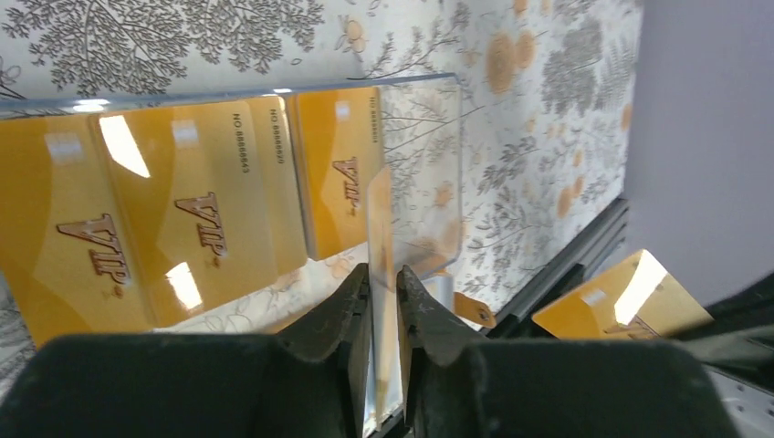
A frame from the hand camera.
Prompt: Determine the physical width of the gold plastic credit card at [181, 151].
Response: 0.054 m

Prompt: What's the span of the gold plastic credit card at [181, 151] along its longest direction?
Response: 0.083 m

